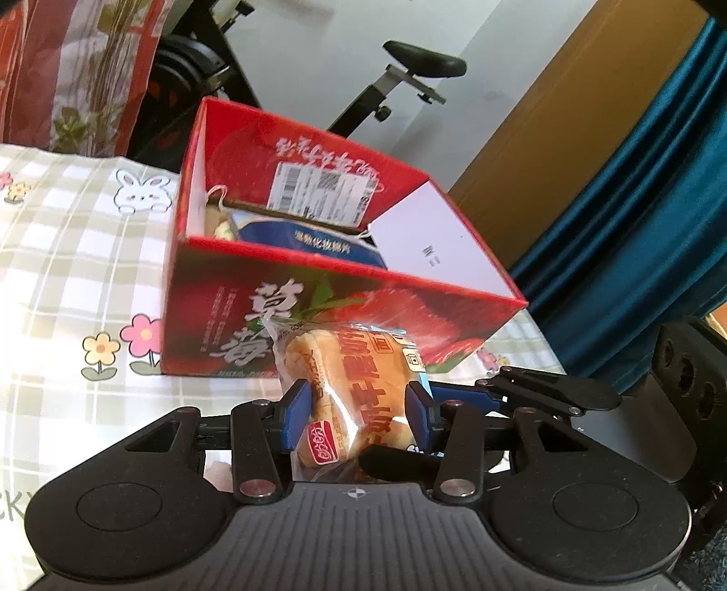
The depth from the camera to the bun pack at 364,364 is 7 inches.
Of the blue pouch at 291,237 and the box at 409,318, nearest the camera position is the box.
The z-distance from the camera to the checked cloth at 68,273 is 8 inches.
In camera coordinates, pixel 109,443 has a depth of 6 inches.
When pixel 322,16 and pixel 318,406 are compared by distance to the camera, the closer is pixel 318,406.
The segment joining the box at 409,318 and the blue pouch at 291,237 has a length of 5 inches.
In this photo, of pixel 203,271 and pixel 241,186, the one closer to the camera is pixel 203,271.
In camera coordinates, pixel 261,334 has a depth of 8 inches.
